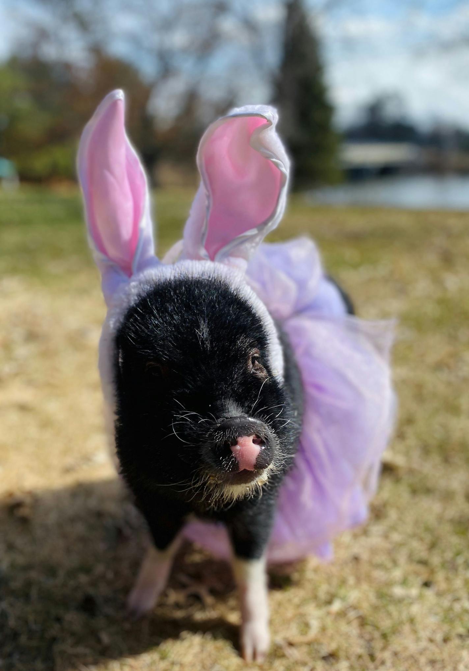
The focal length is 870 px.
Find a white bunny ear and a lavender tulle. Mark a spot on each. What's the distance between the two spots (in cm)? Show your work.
White bunny ear: pixel (115, 196), depth ≈ 77.9 cm
Lavender tulle: pixel (329, 404), depth ≈ 90.7 cm
Offset across the image ≈ 28.3 cm
Depth offset = 90.7 − 77.9 = 12.8 cm
Total distance = √(offset across the image² + depth offset²) = √(28.3² + 12.8²) = 31.1 cm
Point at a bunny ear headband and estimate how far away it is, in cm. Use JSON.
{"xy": [215, 204], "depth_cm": 77.4}
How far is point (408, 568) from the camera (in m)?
0.97
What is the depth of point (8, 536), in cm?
101.2
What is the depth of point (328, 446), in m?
0.91
